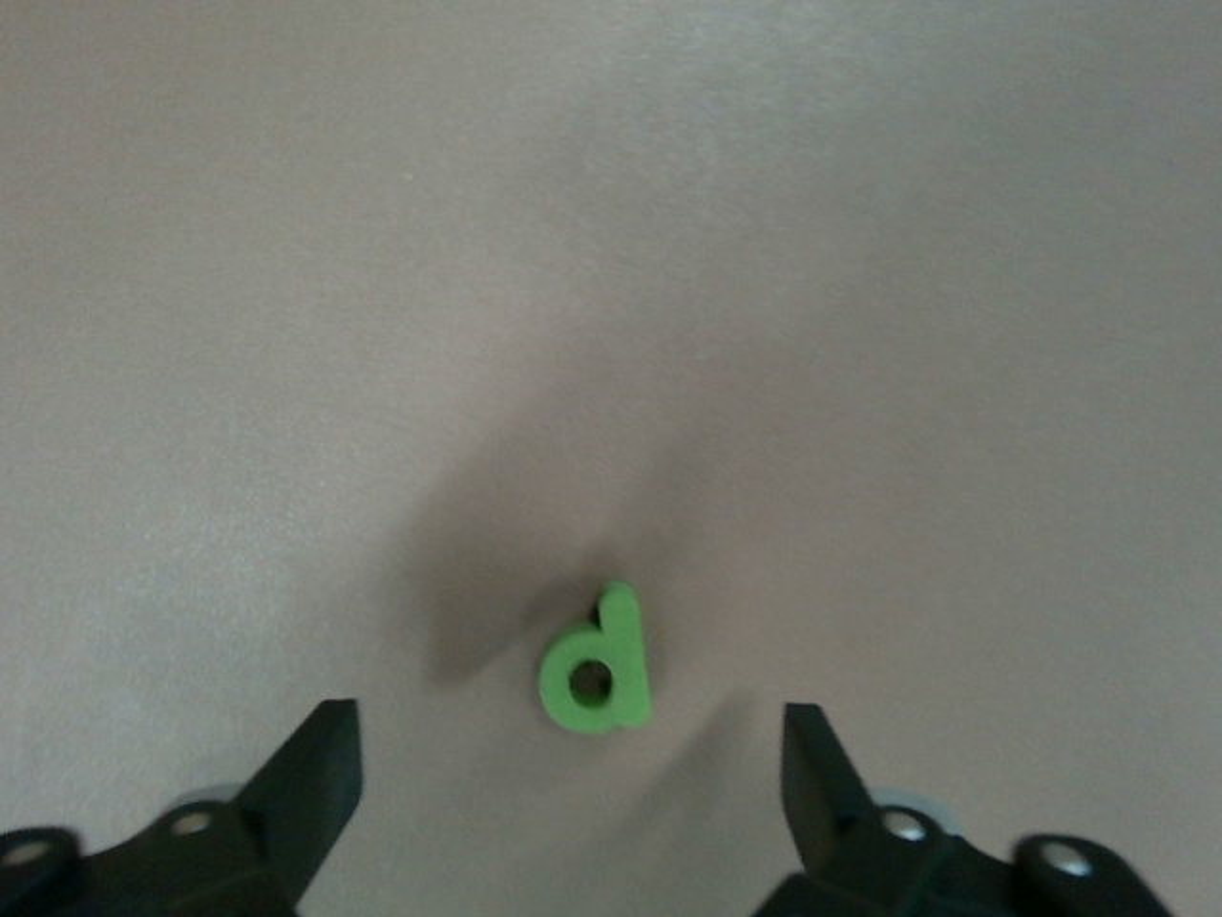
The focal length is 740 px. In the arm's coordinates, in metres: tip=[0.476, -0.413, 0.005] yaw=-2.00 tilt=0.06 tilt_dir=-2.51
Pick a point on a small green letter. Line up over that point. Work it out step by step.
Small green letter: pixel (596, 665)
Where the gripper would land: (570, 738)
Error right in the picture ≈ 0.007 m
Error up in the picture ≈ 0.014 m
Picture right, in the arm's axes = (cos(yaw), sin(yaw)) = (cos(-2.00), sin(-2.00)) = (-0.416, -0.909)
Picture up, in the arm's axes = (-sin(yaw), cos(yaw)) = (0.909, -0.416)
Move = error right · picture right + error up · picture up = 0.007 · (-0.416, -0.909) + 0.014 · (0.909, -0.416) = (0.010, -0.012) m
Target = tip + move = (0.476, -0.413) + (0.010, -0.012) = (0.486, -0.425) m
Length of the move = √(0.010² + (-0.012)²) = 0.016 m
Lined up to begin with (within 0.02 m)? 0.016 < 0.02, so yes
